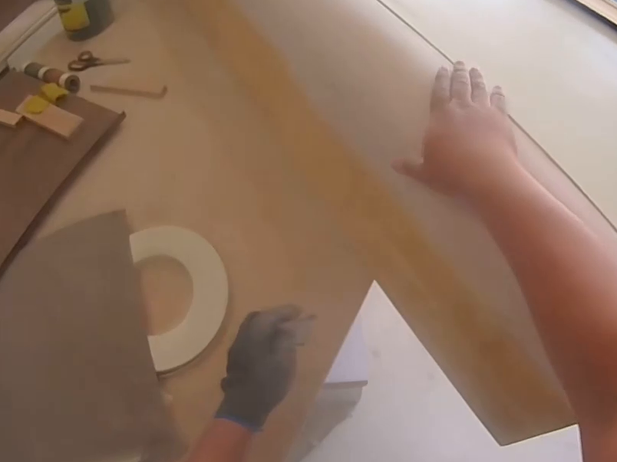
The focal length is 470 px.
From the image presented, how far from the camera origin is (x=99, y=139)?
960mm

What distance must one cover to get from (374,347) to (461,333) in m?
0.83

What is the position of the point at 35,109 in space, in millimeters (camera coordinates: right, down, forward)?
(-682, -294, 988)

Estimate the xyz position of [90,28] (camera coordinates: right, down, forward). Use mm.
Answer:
(-685, -601, 1224)

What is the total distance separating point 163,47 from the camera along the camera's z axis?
1056 millimetres

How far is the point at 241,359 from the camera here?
1.817 ft

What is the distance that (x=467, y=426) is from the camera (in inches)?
40.35

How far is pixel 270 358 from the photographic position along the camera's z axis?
1.875ft

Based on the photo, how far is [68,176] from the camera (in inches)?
35.98

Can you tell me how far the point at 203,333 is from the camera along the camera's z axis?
2.444 feet

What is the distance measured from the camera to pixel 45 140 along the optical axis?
94.8 centimetres

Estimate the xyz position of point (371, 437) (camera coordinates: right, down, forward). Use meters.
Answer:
(0.152, 0.543, 1.148)

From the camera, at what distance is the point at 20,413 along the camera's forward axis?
0.66 m
